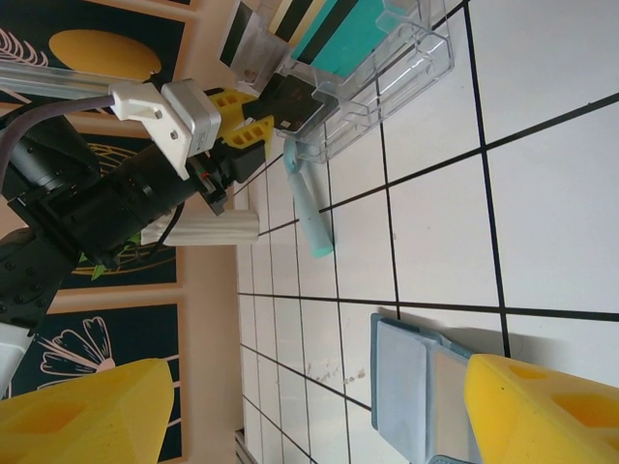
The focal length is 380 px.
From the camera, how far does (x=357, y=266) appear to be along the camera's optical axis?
1.216 feet

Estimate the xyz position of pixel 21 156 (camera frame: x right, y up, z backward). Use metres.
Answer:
(-0.213, 0.059, -0.281)

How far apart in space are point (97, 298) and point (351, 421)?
57.3cm

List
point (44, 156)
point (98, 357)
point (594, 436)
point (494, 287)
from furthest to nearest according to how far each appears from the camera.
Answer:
point (98, 357) → point (44, 156) → point (494, 287) → point (594, 436)

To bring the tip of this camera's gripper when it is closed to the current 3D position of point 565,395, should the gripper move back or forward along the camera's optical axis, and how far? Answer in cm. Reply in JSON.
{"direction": "back", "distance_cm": 2.4}

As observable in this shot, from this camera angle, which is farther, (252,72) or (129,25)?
(129,25)

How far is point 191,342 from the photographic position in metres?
0.792

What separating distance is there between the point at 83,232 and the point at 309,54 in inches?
9.25

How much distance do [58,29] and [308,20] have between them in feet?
1.748

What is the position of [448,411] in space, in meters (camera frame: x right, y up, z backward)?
(0.091, -0.115, -0.248)

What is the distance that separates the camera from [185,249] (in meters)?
0.808

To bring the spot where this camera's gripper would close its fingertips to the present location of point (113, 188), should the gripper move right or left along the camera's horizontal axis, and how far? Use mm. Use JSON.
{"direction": "left", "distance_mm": 166}

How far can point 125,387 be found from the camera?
0.074m

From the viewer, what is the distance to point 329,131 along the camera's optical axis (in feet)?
1.360

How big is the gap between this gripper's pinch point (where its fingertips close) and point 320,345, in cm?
36.4

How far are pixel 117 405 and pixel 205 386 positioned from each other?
796 millimetres

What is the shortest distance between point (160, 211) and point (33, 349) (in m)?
0.546

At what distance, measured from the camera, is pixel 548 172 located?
0.201m

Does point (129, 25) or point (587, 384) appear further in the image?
point (129, 25)

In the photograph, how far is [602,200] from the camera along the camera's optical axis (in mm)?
179

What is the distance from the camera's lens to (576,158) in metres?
0.188

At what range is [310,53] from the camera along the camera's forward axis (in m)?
0.309

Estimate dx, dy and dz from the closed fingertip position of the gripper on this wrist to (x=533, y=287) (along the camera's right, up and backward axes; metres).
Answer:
(0.122, 0.006, -0.117)

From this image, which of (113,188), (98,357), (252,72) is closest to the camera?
(113,188)

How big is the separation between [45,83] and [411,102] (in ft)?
2.398

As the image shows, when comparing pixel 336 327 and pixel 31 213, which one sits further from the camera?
pixel 336 327

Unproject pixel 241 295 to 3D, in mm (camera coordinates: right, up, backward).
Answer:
(-133, -116, -749)
